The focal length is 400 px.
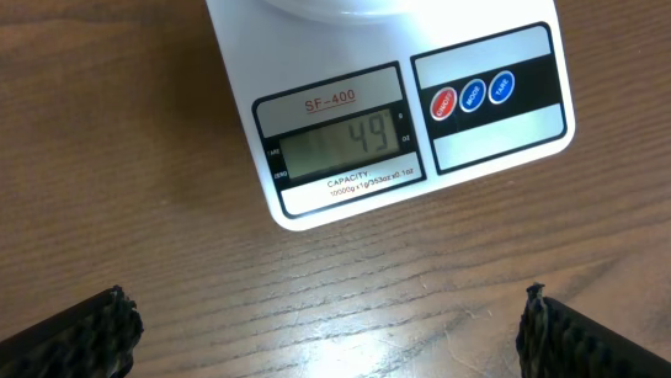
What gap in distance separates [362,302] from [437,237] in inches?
1.95

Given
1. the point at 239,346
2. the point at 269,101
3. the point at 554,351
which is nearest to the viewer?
the point at 554,351

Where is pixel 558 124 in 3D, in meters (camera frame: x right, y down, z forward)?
(0.105, -0.030, 0.188)

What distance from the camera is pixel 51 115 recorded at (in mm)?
181

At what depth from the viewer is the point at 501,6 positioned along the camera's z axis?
0.178 metres

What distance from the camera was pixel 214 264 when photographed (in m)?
0.191

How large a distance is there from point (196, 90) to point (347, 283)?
118 mm

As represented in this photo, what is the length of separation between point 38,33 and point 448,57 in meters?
0.188

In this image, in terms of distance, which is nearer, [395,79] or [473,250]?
[395,79]

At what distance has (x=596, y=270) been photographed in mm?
210

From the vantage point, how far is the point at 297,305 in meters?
0.196

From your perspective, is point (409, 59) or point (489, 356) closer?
point (409, 59)

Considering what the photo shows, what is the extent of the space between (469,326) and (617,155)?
0.118 m

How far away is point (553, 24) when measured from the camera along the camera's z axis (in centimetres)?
17.8

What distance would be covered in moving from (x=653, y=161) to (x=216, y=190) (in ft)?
0.743

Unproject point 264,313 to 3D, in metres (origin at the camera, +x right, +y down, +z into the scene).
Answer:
(-0.035, 0.060, 0.194)

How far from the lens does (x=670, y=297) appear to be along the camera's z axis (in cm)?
21.5

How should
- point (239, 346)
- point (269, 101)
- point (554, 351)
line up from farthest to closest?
point (239, 346) > point (269, 101) > point (554, 351)

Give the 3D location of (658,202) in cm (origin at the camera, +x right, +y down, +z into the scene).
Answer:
(17.1, 0.7, 21.2)

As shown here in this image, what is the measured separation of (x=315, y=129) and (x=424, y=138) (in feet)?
0.161

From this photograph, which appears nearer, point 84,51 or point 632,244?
point 84,51

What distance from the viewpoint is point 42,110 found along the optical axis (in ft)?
0.592

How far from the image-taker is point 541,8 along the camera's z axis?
177 millimetres
